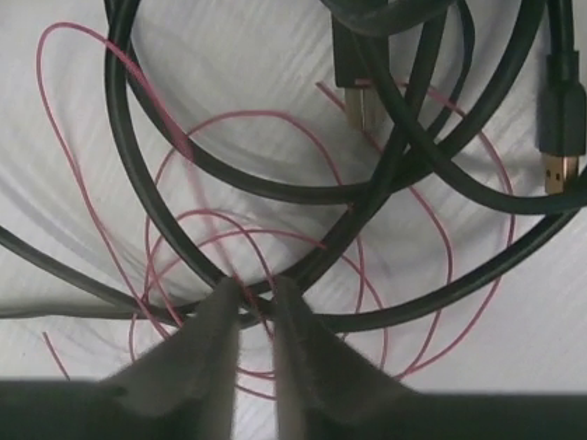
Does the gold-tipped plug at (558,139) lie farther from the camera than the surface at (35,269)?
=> No.
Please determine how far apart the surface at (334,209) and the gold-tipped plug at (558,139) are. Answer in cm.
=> Measured in 3D, the distance from the surface at (334,209) to the gold-tipped plug at (558,139) is 6.8 centimetres.
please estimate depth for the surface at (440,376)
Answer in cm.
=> The distance between the lens and the surface at (440,376) is 19.3 centimetres.
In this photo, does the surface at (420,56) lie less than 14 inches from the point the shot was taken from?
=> Yes.
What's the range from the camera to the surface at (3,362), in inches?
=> The distance from the camera to the surface at (3,362) is 8.5 inches.
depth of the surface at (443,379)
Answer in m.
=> In camera coordinates, the surface at (443,379) has a depth of 0.194 metres.
